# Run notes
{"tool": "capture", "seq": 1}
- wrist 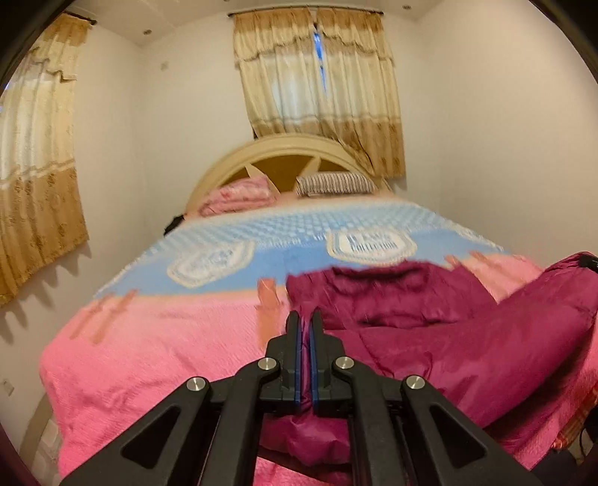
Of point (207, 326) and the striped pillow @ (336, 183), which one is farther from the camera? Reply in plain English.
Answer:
Between the striped pillow @ (336, 183) and point (207, 326), the object deeper in the scene is the striped pillow @ (336, 183).
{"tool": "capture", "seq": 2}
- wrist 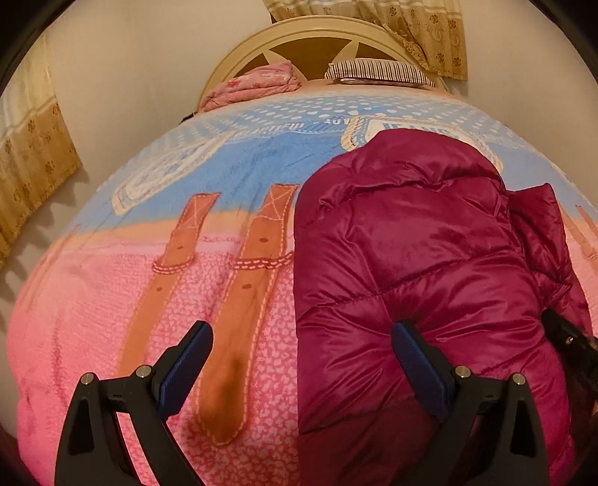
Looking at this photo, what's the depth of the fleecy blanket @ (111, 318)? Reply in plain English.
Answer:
The fleecy blanket @ (111, 318) has a depth from the camera of 0.17 m.
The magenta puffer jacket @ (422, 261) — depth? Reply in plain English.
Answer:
Measured from the camera, the magenta puffer jacket @ (422, 261) is 0.11 m away.
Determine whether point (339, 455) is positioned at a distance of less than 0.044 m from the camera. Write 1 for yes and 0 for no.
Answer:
0
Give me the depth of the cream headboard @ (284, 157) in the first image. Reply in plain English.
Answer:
Along the camera's viewing axis, the cream headboard @ (284, 157) in the first image is 1.86 m out.
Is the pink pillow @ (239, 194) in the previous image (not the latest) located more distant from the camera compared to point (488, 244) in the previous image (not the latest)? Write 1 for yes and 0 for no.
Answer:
1
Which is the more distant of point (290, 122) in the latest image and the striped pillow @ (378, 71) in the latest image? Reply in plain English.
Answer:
Comparing point (290, 122) in the latest image with the striped pillow @ (378, 71) in the latest image, the object at greater depth is the striped pillow @ (378, 71) in the latest image.
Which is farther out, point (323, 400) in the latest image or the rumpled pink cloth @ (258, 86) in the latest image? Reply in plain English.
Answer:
Of point (323, 400) in the latest image and the rumpled pink cloth @ (258, 86) in the latest image, the one sitting further away is the rumpled pink cloth @ (258, 86) in the latest image.
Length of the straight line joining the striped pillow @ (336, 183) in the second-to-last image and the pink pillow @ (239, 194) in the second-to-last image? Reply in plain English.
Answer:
The segment joining the striped pillow @ (336, 183) in the second-to-last image and the pink pillow @ (239, 194) in the second-to-last image has a length of 0.73 m.
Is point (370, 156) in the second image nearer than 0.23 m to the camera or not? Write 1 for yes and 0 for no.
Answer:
1
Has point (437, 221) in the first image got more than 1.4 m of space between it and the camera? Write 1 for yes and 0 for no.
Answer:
0
